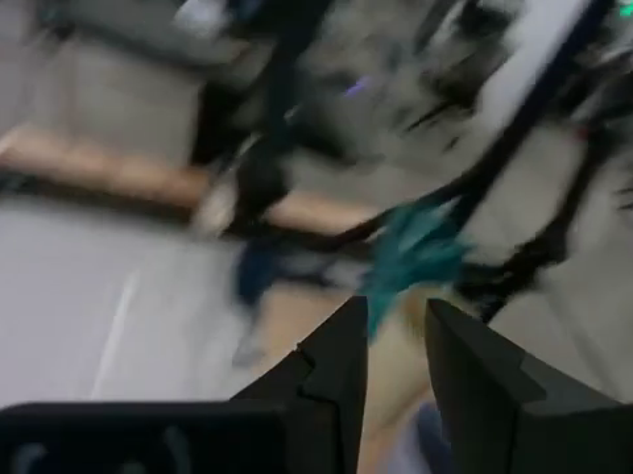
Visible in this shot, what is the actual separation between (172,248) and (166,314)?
0.413 ft

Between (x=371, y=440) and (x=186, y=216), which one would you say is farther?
(x=186, y=216)

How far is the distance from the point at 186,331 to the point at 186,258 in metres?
0.132

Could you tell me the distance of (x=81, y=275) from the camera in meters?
0.603

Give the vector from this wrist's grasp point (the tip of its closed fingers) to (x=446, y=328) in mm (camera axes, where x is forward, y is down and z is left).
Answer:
(-25, -2, -5)

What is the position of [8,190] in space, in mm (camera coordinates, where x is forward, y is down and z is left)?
(672, -69, 450)

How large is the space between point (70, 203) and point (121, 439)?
75.2cm

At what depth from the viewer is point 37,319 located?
0.543 m

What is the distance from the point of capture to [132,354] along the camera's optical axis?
21.30 inches

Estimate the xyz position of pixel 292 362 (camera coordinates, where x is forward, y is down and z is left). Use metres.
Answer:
(0.070, 0.021, 0.004)

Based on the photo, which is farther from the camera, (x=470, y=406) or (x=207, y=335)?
(x=207, y=335)

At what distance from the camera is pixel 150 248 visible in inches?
26.48

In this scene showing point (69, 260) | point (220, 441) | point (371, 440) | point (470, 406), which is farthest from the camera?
point (69, 260)

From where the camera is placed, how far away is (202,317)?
605mm

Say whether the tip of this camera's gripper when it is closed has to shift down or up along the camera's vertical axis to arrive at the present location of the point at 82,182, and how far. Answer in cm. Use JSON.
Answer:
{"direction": "up", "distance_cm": 10.6}

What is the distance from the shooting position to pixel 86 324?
1.818 feet

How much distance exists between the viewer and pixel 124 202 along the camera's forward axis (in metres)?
0.724

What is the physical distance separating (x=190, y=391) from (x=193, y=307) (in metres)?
0.126

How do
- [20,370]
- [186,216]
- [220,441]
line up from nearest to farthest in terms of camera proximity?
1. [220,441]
2. [20,370]
3. [186,216]

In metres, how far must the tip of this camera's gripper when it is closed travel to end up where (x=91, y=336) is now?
0.536

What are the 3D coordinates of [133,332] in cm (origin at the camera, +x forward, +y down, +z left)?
(56.3, 12.1, 22.9)

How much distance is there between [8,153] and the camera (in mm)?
707

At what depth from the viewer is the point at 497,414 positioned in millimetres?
59

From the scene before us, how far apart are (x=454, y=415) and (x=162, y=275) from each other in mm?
614

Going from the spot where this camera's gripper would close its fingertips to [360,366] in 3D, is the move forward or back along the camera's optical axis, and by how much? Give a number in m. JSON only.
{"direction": "back", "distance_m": 0.034}

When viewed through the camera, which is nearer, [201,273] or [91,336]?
[91,336]

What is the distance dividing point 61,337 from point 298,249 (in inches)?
12.82
